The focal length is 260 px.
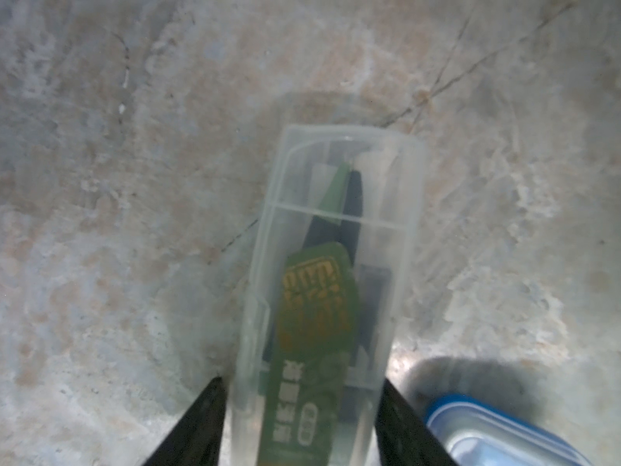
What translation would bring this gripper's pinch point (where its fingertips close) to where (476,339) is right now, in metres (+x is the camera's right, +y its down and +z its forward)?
(0.062, -0.017, 0.000)

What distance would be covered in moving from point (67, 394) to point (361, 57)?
0.496 feet

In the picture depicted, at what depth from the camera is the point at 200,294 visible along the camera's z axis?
0.293ft

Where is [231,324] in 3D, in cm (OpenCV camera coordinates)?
(-2.8, 3.0, 9.1)

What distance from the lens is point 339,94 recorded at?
0.269ft

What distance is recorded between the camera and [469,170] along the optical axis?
86mm

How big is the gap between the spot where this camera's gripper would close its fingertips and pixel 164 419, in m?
0.05

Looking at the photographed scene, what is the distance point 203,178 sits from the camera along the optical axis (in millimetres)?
84

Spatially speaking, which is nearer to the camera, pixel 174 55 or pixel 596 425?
pixel 174 55

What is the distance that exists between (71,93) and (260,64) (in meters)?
0.06

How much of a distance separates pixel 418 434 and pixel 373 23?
10.7cm

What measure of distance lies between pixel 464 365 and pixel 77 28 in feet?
0.54

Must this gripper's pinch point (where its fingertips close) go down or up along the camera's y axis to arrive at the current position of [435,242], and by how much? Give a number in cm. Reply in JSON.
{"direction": "up", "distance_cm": 4.9}

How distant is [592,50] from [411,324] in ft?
0.31

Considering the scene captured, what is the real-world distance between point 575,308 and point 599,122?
0.06m

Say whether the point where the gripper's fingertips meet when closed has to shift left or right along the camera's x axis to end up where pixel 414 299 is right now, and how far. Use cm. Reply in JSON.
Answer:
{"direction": "right", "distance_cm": 4.0}

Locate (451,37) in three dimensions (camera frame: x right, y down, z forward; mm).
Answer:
(42, -55, 81)

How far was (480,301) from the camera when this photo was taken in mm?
93

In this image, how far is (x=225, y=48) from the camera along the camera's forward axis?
0.08 m

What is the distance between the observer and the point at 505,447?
0.08 metres

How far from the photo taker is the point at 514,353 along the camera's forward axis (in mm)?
96

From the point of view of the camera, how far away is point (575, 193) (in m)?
0.09

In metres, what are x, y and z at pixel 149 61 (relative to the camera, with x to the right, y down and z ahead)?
(-0.049, -0.049, 0.079)
